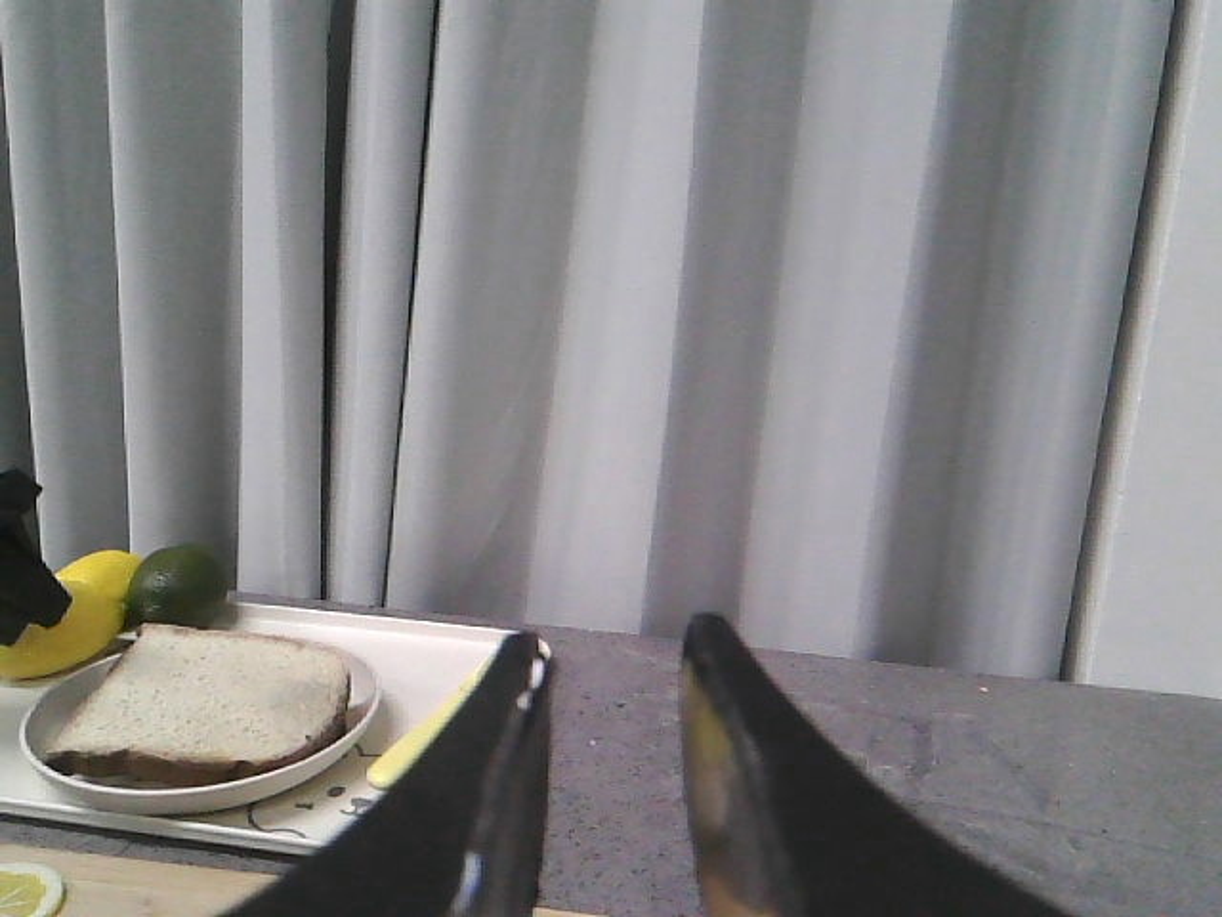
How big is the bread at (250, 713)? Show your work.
Physical size ≈ 14.1 cm
Edge pixels: (89, 697), (345, 723)
Size in the image = √((345 − 89)² + (723 − 697)²) = 257 px
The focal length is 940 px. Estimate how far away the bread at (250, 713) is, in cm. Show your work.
Distance from the camera = focal length × physical size / size in the image = 940 × 14.1 / 257 = 51.6 cm
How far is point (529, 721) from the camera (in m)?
0.091
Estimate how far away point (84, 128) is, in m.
0.771
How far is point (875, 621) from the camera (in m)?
0.758
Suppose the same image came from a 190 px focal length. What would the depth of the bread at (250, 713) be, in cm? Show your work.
Distance from the camera = focal length × physical size / size in the image = 190 × 14.1 / 257 = 10.4 cm
